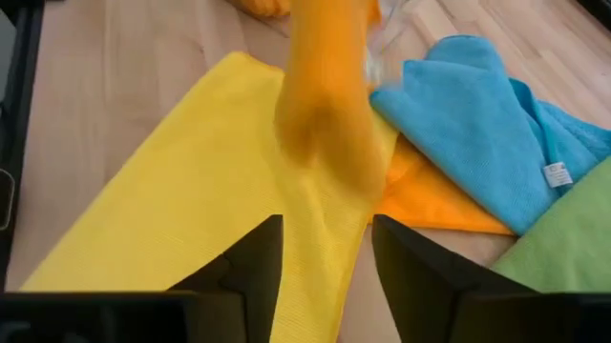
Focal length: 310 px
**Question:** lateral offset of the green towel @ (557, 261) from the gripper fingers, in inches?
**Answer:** Right by 7.3in.

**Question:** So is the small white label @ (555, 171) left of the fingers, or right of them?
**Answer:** Right.

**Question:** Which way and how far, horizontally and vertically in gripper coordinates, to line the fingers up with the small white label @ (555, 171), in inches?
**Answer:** Right by 8.7in; down by 1.7in.

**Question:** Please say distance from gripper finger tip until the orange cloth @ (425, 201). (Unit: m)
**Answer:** 0.177m.

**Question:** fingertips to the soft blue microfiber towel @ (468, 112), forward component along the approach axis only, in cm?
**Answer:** 18.1cm.

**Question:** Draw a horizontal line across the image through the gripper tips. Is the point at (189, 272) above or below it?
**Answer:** Below.

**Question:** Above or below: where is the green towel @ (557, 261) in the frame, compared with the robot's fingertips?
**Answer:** Below.

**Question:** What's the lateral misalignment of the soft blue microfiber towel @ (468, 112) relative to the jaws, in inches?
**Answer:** Right by 5.2in.

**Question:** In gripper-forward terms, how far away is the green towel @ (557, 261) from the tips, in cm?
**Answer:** 10.5cm.

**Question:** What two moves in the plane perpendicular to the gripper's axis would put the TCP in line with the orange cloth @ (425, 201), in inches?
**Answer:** Right by 3.5in; down by 2.3in.

